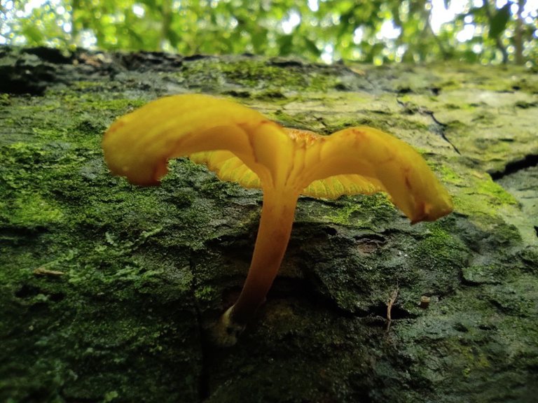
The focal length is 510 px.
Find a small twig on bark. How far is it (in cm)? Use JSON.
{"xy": [390, 307], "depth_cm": 10.1}
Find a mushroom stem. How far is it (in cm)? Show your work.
Pixel: (265, 253)
Opposite edges: (242, 326), (286, 192)
Span in pixels = √((286 − 242)² + (326 − 192)²) = 141 px
True span ≈ 2.5 cm
Distance = focal length × true span ÷ span in pixels = 510 × 2.5 ÷ 141 = 9.0 cm
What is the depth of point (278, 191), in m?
0.089
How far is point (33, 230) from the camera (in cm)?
9.9
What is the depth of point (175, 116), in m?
0.075
